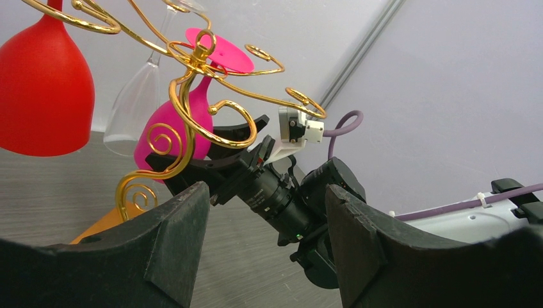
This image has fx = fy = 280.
[request] Estimate the distance from the camera to the gold rack at (193, 60). In metres, please. Answer in JSON.
[reply] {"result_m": 0.237}
[request] Would lining up on the gold rack at (193, 60) mean heading right? Answer in JSON.
[reply] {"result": false}
